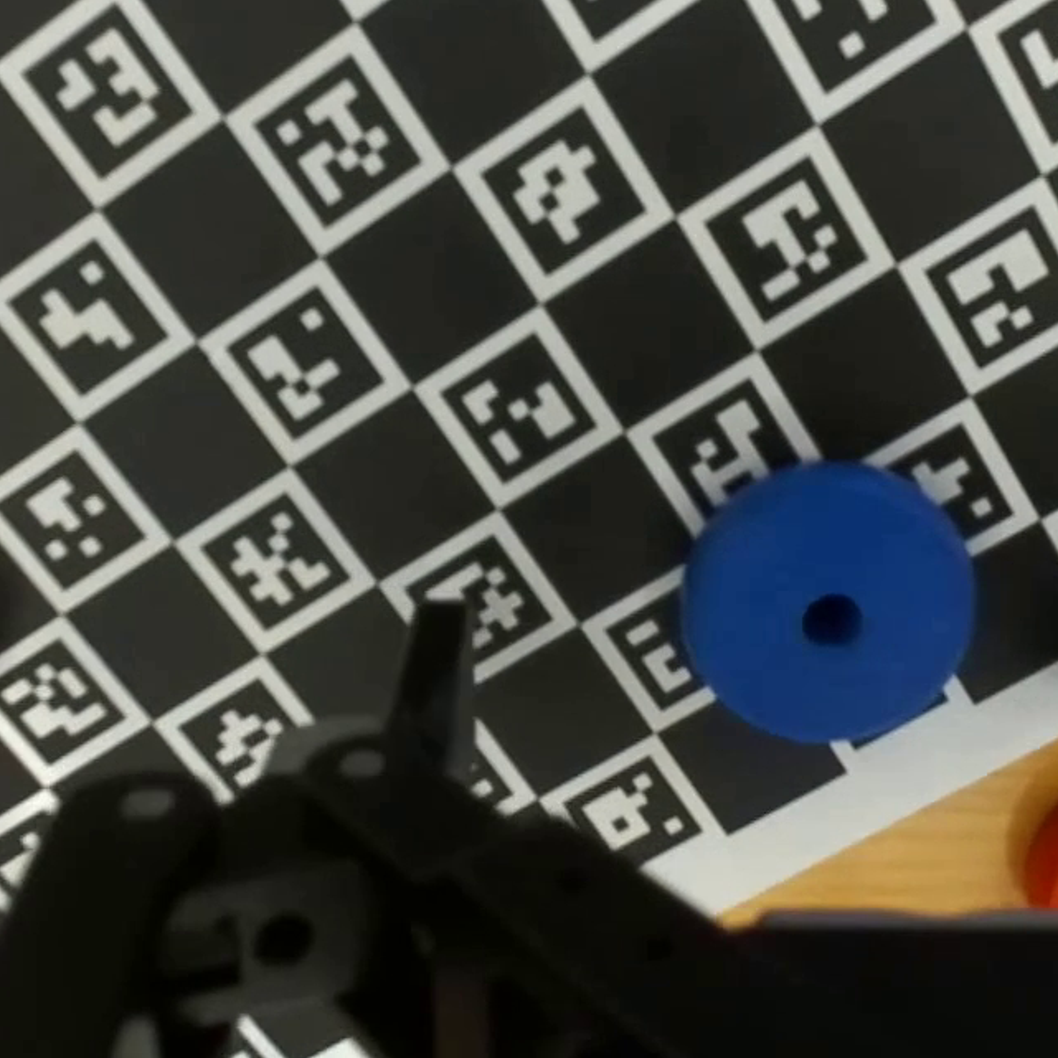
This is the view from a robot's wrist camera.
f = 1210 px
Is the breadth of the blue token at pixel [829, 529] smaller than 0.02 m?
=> No
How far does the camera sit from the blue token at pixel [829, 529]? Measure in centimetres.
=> Estimated at 15.2 cm.
